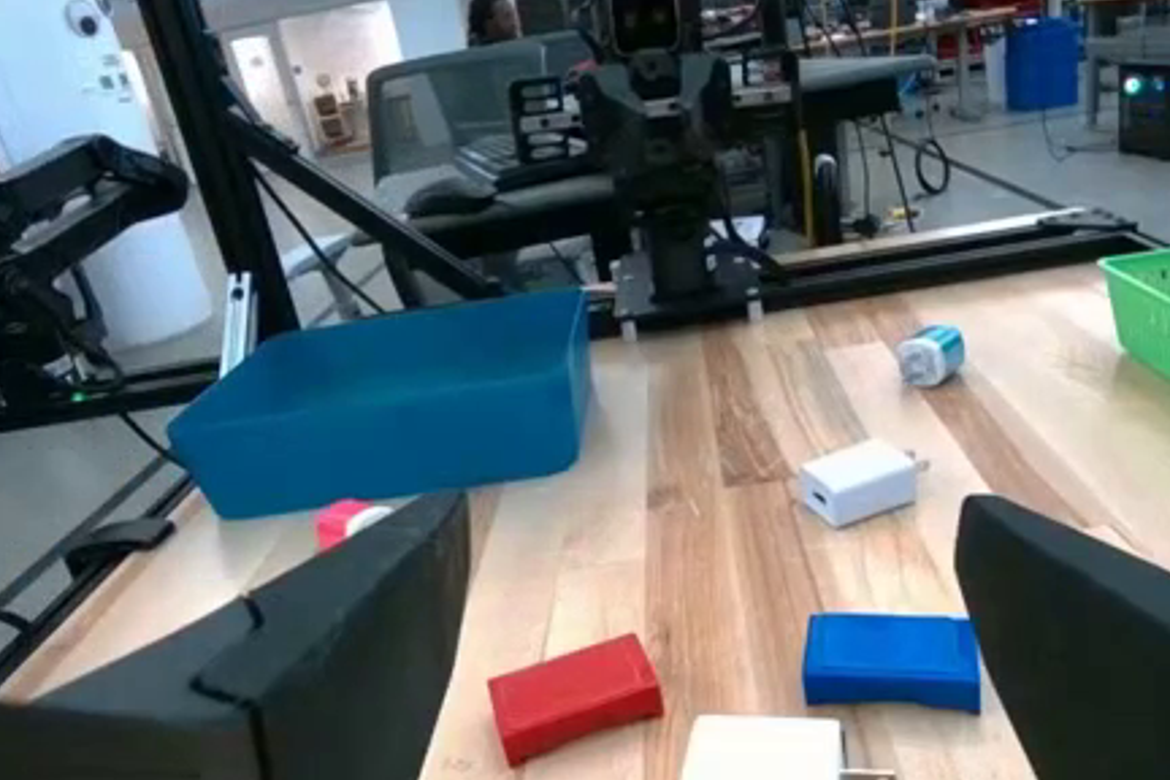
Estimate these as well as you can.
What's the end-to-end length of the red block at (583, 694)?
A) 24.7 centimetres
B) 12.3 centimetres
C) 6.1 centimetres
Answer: C) 6.1 centimetres
